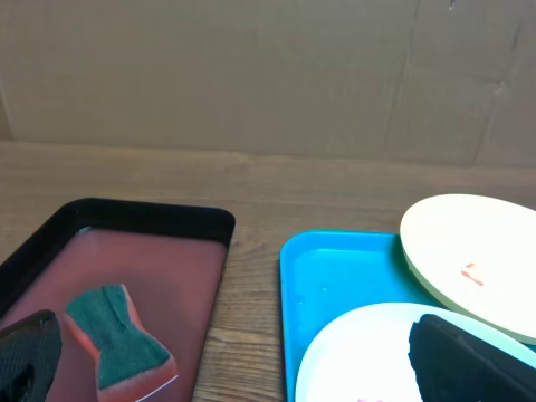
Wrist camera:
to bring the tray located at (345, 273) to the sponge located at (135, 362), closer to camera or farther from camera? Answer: closer
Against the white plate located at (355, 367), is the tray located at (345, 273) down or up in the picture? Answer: up
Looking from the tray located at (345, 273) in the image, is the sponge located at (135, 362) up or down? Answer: down
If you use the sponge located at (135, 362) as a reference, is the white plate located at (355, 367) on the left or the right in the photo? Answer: right
